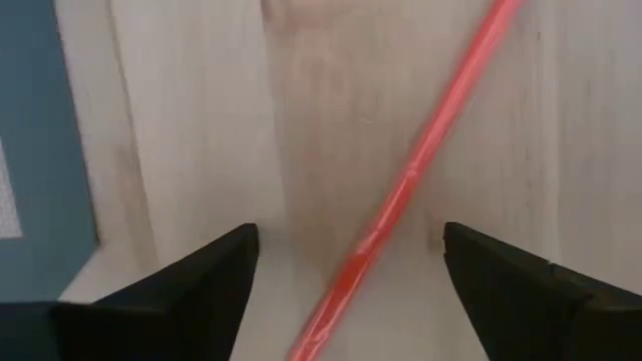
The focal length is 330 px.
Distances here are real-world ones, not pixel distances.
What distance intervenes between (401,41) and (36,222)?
140 mm

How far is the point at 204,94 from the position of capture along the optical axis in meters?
0.11

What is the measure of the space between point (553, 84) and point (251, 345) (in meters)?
0.14

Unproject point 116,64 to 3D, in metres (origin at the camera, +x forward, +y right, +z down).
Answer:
(0.106, -0.068, -0.039)

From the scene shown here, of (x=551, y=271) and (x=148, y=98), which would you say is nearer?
(x=551, y=271)

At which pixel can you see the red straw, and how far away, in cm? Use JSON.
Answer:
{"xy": [401, 191], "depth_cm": 11.5}

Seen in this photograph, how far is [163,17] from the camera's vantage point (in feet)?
0.35

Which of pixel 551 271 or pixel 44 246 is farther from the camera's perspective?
pixel 44 246

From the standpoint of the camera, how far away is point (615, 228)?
0.397ft

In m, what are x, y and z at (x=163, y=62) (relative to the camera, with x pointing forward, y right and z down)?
(0.107, -0.053, -0.040)

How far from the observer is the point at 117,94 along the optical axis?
0.352 ft

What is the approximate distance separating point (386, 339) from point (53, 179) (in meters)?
0.13

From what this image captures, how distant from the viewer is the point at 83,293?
114 millimetres

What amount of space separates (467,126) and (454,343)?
81mm

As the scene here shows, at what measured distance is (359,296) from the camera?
0.12 meters

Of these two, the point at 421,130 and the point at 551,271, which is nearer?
the point at 551,271

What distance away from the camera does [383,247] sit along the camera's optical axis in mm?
117

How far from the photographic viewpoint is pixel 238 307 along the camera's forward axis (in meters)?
0.09
